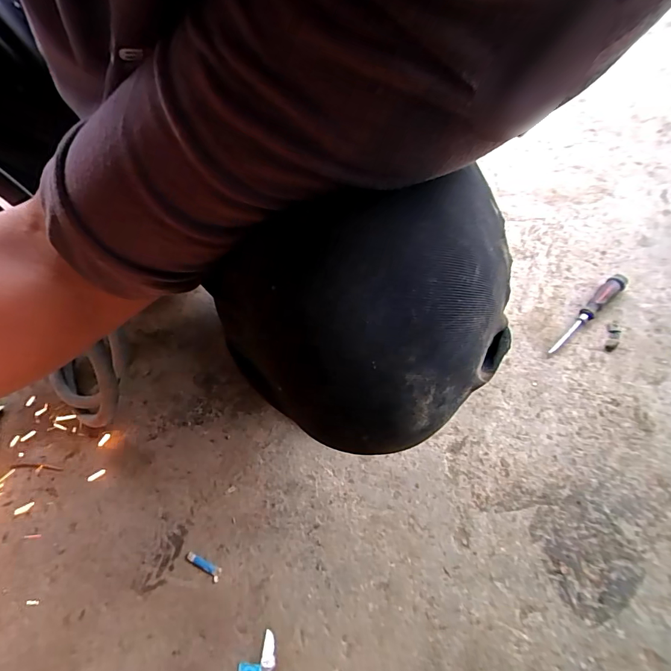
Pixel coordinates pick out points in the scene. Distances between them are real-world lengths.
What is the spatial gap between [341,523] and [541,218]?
628 mm

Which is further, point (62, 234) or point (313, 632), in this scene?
point (313, 632)

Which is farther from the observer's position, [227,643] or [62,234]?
[227,643]

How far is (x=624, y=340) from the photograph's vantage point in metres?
0.539

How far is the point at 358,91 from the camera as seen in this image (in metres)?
0.124

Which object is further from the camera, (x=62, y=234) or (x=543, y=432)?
(x=543, y=432)

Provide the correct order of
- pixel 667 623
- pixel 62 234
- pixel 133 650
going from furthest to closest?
pixel 133 650 > pixel 667 623 > pixel 62 234

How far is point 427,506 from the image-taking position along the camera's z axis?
448 millimetres

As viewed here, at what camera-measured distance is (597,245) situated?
2.166 feet

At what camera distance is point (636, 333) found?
1.845ft

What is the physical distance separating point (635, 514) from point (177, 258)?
0.504 metres

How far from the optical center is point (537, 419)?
19.31 inches

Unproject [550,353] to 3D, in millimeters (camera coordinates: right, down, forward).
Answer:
(297, 25, 544)

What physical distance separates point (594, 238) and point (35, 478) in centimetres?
91.7

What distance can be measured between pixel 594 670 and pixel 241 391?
48.1 cm

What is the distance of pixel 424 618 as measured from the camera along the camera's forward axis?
389 millimetres

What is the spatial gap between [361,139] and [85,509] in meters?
0.552

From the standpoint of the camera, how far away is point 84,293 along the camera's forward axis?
211mm

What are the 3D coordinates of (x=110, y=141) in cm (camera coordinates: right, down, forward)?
(-9.4, -8.1, 16.4)

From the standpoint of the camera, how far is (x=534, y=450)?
47.0 cm

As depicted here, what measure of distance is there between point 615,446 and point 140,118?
21.34 inches

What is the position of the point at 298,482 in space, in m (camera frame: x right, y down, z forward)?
(-0.046, 0.182, 0.486)

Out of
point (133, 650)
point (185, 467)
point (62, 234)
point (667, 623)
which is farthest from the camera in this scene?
point (185, 467)
